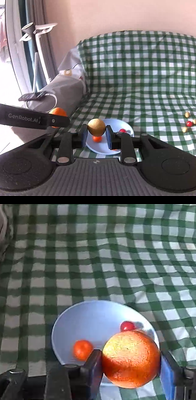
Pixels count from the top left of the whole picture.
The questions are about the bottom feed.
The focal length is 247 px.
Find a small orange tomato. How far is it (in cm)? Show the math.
Pixel: (82, 349)
Endpoints: (76, 358), (88, 340)
Size in pixels = sqrt((88 - 76)^2 + (358 - 340)^2) = 22 px
Physical size ≈ 3.5 cm
Depth = focal length * physical size / size in pixels = 247 * 3.5 / 22 = 39.3 cm
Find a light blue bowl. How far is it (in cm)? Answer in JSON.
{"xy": [85, 320], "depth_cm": 46.5}
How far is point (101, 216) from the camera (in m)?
0.699
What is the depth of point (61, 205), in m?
0.645
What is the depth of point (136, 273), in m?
0.628
